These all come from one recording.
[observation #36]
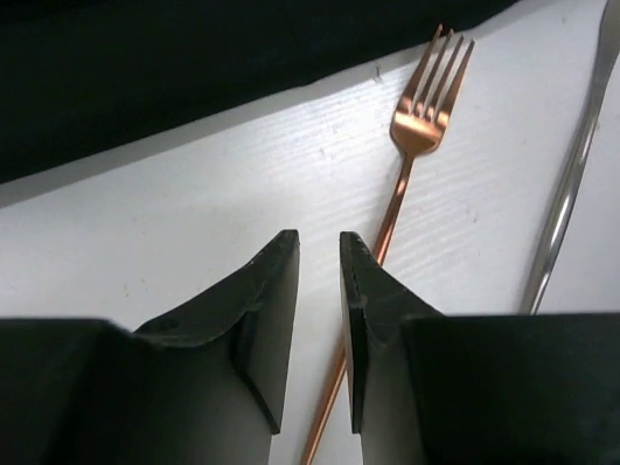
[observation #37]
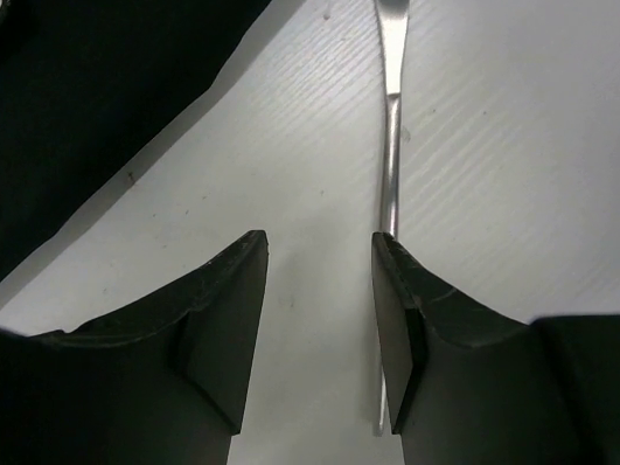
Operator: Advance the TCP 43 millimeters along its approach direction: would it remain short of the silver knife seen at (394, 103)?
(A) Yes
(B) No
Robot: A
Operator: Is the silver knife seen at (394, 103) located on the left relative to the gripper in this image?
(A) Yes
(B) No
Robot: B
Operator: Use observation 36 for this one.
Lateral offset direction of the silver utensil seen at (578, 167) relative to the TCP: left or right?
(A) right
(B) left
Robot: A
